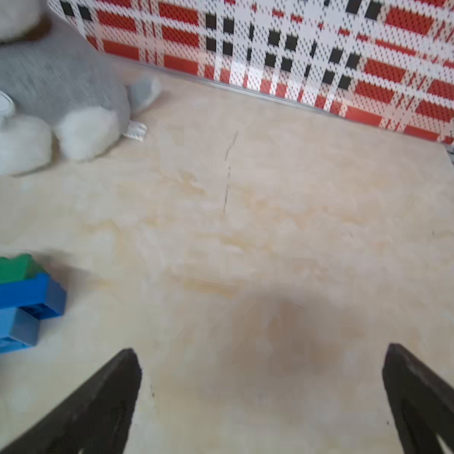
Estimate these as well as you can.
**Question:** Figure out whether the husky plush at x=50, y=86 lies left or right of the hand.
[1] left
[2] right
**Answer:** [1] left

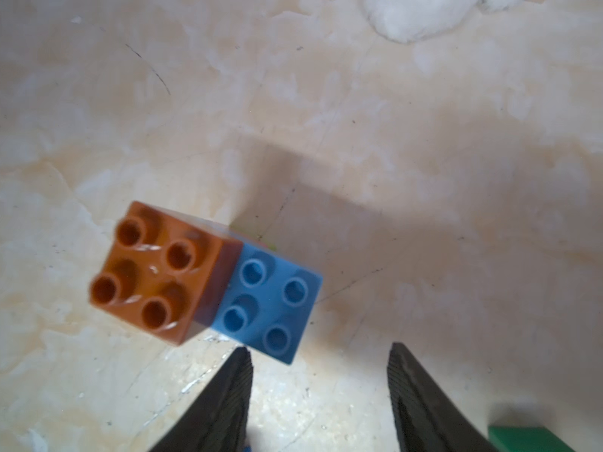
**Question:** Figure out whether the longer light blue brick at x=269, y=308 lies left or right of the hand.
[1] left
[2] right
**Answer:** [1] left

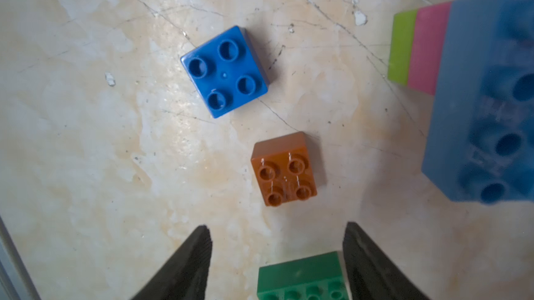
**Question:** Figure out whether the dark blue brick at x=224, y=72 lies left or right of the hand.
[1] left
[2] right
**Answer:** [1] left

